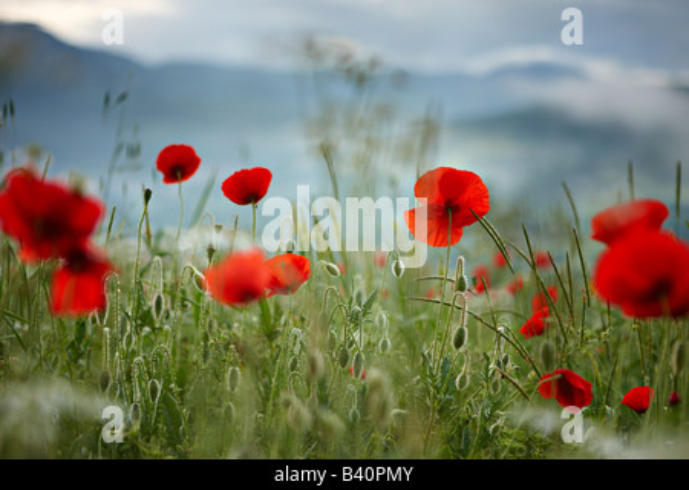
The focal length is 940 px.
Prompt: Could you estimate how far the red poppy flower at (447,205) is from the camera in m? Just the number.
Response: 0.791

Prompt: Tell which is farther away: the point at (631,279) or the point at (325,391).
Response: point at (325,391)

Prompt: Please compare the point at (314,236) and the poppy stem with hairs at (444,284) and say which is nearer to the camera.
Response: poppy stem with hairs at (444,284)

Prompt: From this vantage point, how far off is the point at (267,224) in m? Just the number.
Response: 0.944

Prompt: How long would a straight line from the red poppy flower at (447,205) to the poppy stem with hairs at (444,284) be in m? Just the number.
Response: 0.067

